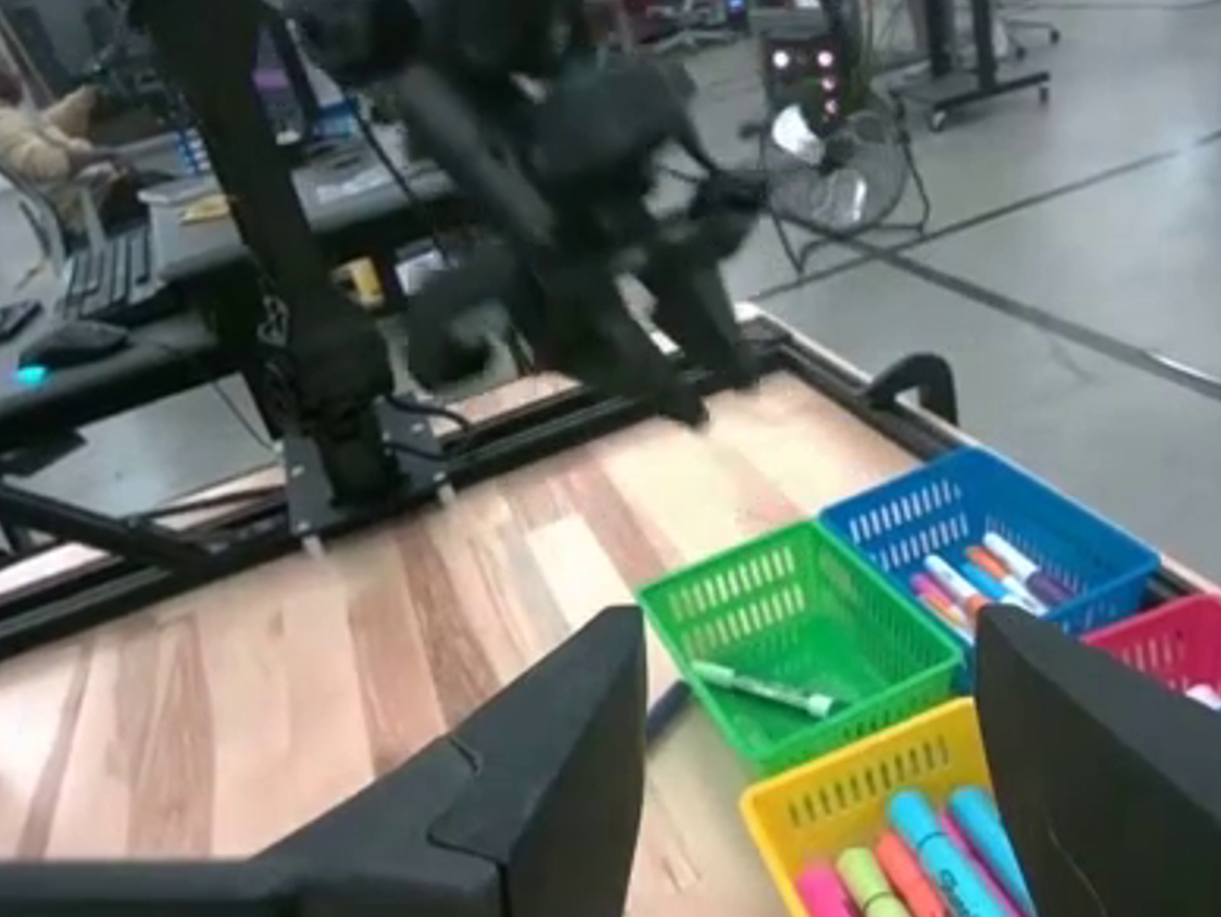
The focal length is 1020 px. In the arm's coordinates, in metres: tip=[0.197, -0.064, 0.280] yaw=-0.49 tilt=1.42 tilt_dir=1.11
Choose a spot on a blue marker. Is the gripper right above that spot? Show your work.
Blue marker: pixel (936, 852)
Spot straight below the gripper: below the image
Offset right in the image ≈ 0.038 m
Offset up in the image ≈ 0.187 m
Image right, in the arm's axes = (cos(yaw), sin(yaw)) = (cos(-0.49), sin(-0.49)) = (0.882, -0.471)
Image up, in the arm's axes = (-sin(yaw), cos(yaw)) = (0.471, 0.882)
Move = offset right × image right + offset up × image up = 0.038 × (0.882, -0.471) + 0.187 × (0.471, 0.882) = (0.122, 0.147) m
Goal = tip + move = (0.197, -0.064) + (0.122, 0.147) = (0.319, 0.083) m
Length of the move = √(0.122² + 0.147²) = 0.191 m
Lined up (within 0.02 m)? 0.191 ≥ 0.02, so no
